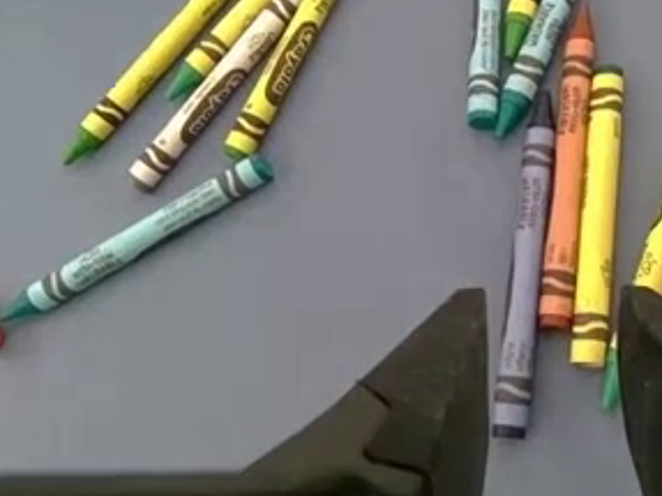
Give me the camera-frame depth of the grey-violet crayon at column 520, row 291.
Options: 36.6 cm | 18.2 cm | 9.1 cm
18.2 cm
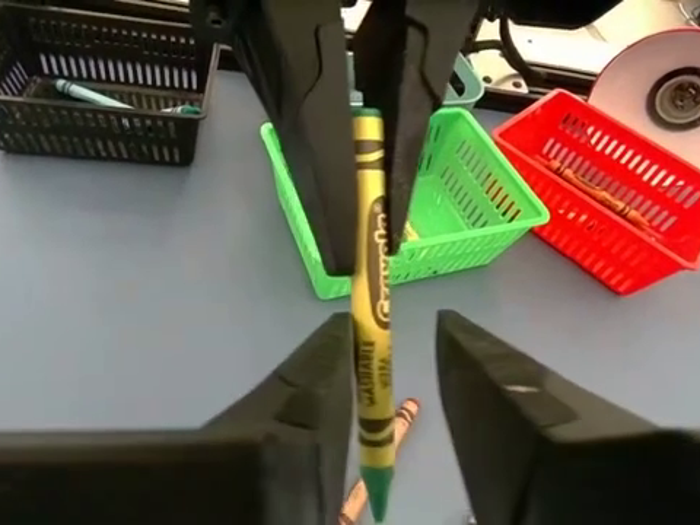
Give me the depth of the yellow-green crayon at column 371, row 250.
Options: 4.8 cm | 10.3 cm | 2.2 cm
10.3 cm
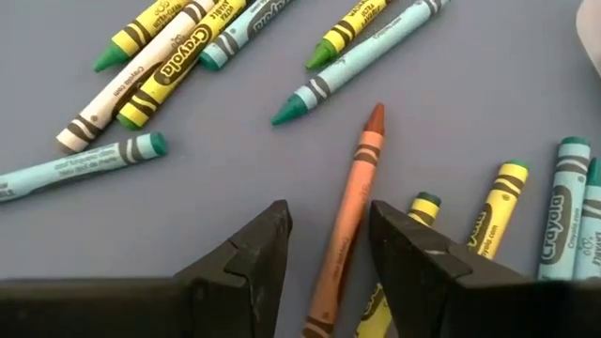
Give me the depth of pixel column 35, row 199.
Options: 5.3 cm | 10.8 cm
10.8 cm
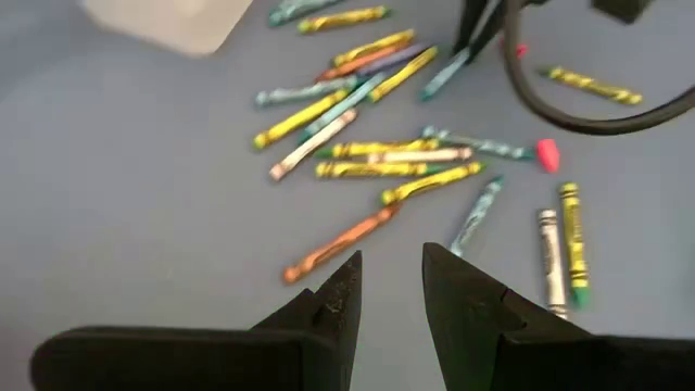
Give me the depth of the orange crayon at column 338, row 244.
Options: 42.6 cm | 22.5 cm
22.5 cm
